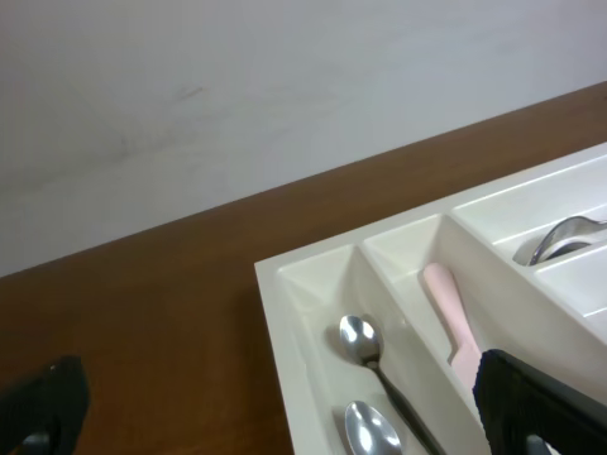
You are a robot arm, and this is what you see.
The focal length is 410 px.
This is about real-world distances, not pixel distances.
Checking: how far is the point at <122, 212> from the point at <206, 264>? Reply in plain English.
The segment joining the point at <122, 212> and the point at <206, 264> has a length of 20.1 centimeters.

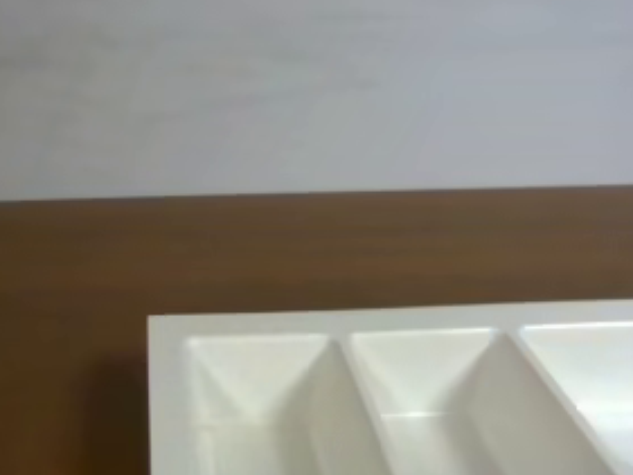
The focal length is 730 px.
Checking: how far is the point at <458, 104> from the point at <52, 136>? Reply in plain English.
The segment joining the point at <458, 104> and the point at <52, 136> has a length of 32.4 centimeters.

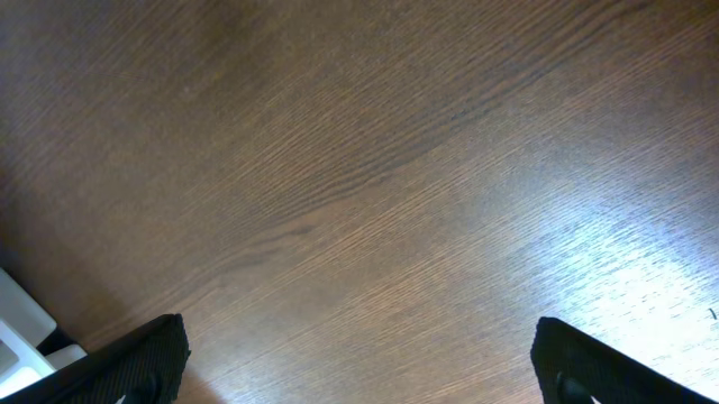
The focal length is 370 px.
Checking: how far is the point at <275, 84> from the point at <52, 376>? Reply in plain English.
The segment joining the point at <275, 84> and the point at <52, 376> has a length of 23.4 centimeters.

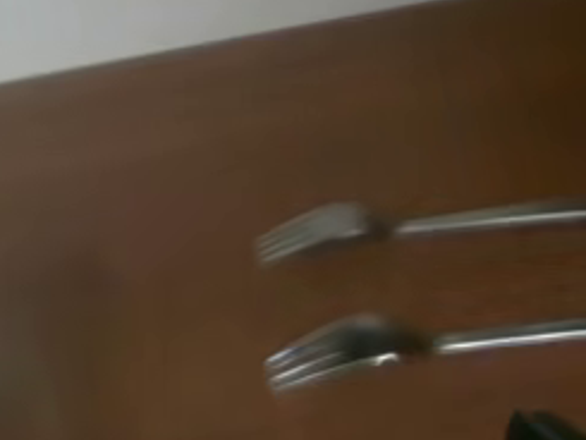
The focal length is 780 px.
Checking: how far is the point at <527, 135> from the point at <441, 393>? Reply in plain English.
The segment joining the point at <527, 135> and the point at <441, 393> has a length of 20.7 centimeters.

